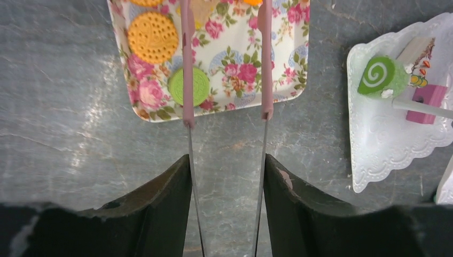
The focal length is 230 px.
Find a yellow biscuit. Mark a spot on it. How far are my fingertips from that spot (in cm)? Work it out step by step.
Where the fingertips would meet: at (227, 158), depth ≈ 14.9 cm
Yellow biscuit: at (153, 36), depth ≈ 22.4 cm
Forward = object depth − fingertip depth = 22.4 − 14.9 = 7.5 cm
Right of the fingertips ≈ -7.3 cm
Down from the fingertips ≈ -10.9 cm
Distance = √(forward² + right² + down²) = √(7.5² + (-7.3)² + (-10.9)²) = 15.1 cm
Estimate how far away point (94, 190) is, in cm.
26.4
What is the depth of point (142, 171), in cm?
27.7
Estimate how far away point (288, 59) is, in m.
0.293
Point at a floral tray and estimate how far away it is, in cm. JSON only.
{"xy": [235, 69], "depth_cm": 27.4}
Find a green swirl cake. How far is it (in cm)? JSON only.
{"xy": [380, 76], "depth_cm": 31.7}
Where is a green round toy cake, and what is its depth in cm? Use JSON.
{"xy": [198, 85], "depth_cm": 25.7}
